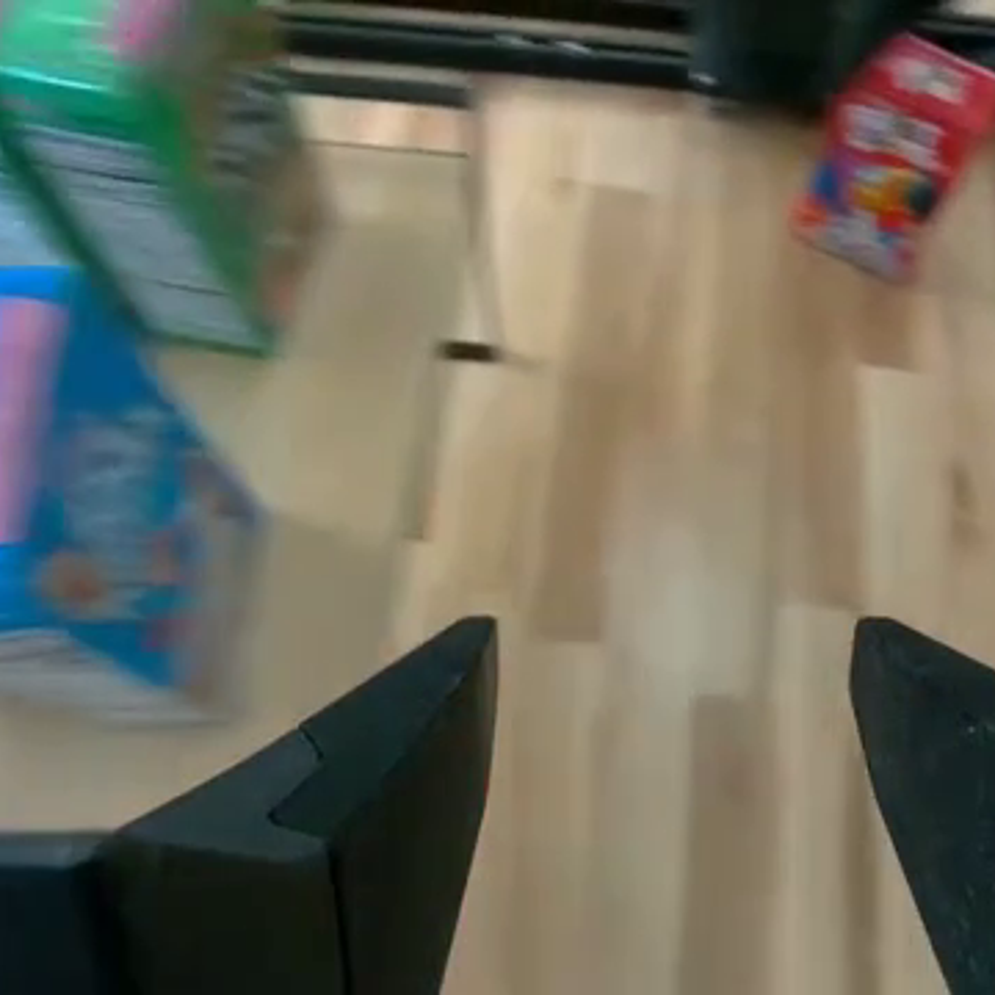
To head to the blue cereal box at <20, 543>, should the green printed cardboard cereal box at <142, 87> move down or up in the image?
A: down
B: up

A

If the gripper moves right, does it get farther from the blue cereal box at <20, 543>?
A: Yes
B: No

A

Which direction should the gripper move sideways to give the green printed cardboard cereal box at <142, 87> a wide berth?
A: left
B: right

B

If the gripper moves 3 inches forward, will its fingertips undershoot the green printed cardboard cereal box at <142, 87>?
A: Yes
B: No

A

